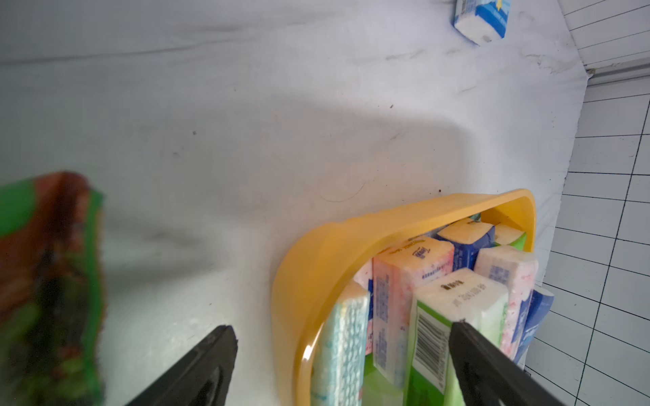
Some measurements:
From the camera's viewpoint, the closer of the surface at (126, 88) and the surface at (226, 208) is the surface at (126, 88).
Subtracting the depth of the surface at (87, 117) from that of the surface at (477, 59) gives 14.2 centimeters.
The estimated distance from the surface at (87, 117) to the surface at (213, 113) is 4.2 centimeters.
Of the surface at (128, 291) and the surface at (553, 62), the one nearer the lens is the surface at (128, 291).
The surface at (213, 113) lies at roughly 10.5 centimeters from the camera.
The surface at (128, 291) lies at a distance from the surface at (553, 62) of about 55.6 centimeters.
